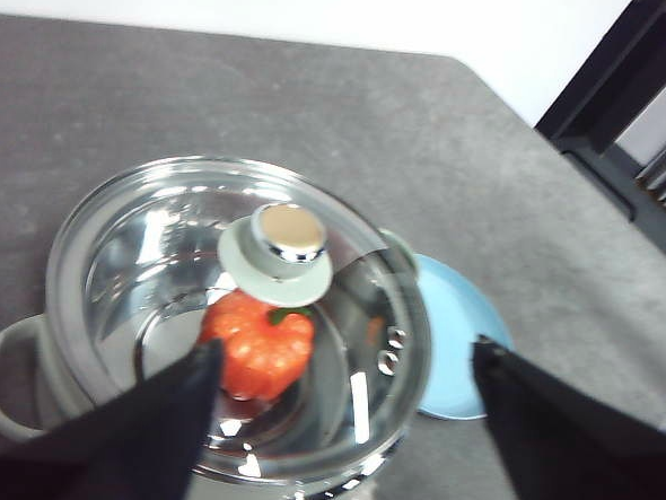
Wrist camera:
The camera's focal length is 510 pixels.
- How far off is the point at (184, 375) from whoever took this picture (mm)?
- about 90 millimeters
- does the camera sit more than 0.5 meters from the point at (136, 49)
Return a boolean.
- true
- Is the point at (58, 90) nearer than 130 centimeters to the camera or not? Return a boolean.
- true
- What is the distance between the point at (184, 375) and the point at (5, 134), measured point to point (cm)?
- about 53.0 centimeters
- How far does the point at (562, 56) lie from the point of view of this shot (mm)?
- about 1388 millimeters
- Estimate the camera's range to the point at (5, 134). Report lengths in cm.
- about 51.1 centimeters
